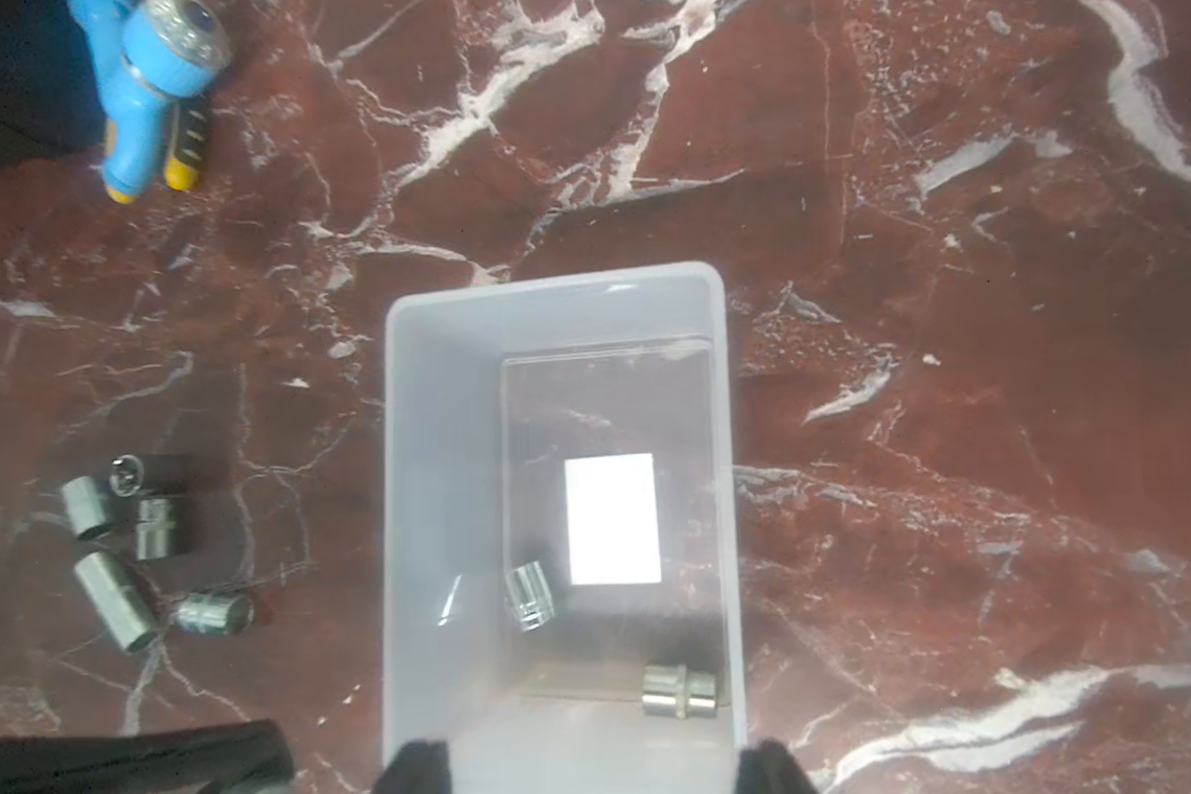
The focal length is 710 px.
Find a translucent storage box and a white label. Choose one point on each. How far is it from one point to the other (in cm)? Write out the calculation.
Translucent storage box: pixel (558, 386), depth ≈ 28.7 cm
White label: pixel (615, 517), depth ≈ 27.4 cm
Offset in the image plane ≈ 5.2 cm
Depth offset = 28.7 − 27.4 = 1.3 cm
Distance = √(offset in the image plane² + depth offset²) = √(5.2² + 1.3²) = 5.4 cm
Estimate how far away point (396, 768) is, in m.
0.086
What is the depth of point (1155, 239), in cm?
23.4
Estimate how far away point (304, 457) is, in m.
0.321
